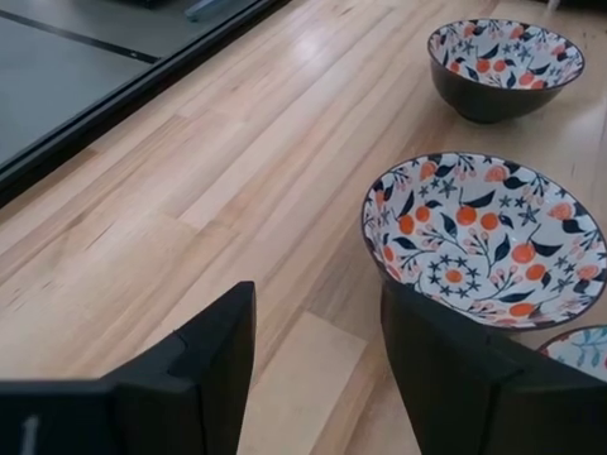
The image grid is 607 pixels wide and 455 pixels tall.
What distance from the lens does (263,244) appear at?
28.4 centimetres

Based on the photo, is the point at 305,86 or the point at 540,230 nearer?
the point at 540,230

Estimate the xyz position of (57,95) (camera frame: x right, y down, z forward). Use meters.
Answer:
(-1.257, -0.675, 2.025)

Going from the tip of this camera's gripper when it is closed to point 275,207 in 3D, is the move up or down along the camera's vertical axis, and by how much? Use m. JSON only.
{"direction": "up", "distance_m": 0.035}

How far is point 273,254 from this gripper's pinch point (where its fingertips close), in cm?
17.0

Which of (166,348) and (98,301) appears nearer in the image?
(166,348)

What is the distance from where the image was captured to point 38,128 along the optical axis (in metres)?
1.841

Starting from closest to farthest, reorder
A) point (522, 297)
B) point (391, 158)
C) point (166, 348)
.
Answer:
point (166, 348) → point (522, 297) → point (391, 158)

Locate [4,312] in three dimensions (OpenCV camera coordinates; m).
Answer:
(-0.190, 0.054, 0.248)

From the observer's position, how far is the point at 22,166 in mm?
316

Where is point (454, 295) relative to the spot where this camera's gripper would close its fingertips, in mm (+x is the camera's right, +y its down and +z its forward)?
(84, 20, 135)

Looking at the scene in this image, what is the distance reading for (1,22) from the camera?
260.5 cm

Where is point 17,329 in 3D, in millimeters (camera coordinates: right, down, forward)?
(-176, 62, 241)

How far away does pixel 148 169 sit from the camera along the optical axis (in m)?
0.335

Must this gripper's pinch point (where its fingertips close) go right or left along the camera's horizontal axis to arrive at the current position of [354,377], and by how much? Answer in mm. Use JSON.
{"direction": "right", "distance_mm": 23}

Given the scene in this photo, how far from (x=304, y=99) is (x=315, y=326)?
243 mm

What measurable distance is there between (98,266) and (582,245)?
0.290 metres

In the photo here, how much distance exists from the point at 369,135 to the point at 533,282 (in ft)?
0.597

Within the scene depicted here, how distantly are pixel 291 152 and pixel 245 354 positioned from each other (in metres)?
0.275

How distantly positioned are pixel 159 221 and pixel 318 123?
0.168 m

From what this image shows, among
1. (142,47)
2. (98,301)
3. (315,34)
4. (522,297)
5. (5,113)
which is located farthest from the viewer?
(142,47)

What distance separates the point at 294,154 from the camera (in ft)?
1.136

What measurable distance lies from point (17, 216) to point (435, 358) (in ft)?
1.098

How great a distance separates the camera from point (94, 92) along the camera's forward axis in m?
2.030

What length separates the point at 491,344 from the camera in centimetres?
7.0

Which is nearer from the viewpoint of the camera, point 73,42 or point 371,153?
point 371,153

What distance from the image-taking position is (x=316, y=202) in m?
0.309
